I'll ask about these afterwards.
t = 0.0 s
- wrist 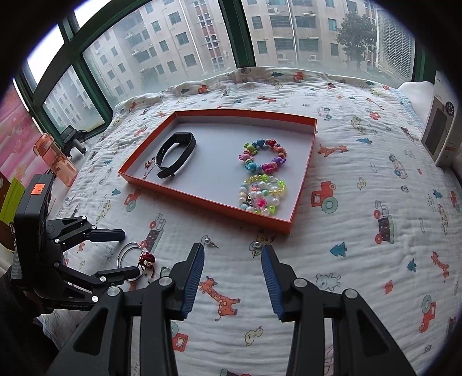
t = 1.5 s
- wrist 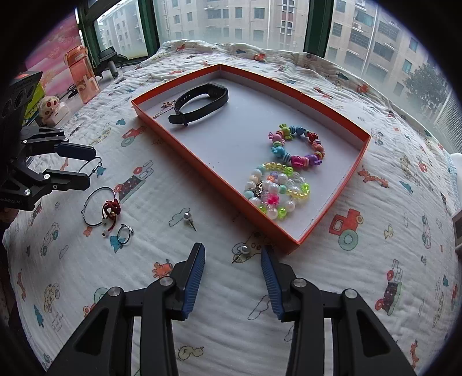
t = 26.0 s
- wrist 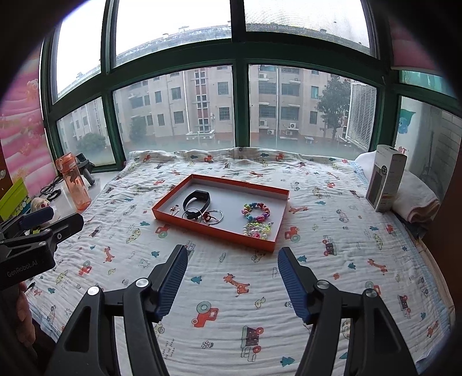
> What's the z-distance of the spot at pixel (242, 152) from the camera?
~65.8 centimeters
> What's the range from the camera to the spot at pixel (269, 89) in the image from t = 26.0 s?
~55.9 centimeters
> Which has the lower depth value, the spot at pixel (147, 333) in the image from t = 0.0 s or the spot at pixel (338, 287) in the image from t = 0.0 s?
the spot at pixel (147, 333) in the image from t = 0.0 s
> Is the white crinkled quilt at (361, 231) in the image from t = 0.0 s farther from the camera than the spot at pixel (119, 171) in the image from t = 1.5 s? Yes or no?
no
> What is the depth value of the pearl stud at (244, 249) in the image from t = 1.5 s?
~13.5 centimeters
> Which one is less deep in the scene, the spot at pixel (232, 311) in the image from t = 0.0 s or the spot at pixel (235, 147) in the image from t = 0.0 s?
the spot at pixel (232, 311) in the image from t = 0.0 s
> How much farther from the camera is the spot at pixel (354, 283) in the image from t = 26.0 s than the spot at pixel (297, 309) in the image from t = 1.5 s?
17.4 centimeters
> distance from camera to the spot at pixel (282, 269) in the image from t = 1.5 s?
~9.1 centimeters
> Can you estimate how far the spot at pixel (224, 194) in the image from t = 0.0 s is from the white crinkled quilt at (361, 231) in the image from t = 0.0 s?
~17.4 centimeters
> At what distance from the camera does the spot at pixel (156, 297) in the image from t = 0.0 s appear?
~6.5 centimeters
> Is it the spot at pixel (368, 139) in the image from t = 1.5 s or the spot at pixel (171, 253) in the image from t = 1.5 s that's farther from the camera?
the spot at pixel (368, 139) in the image from t = 1.5 s
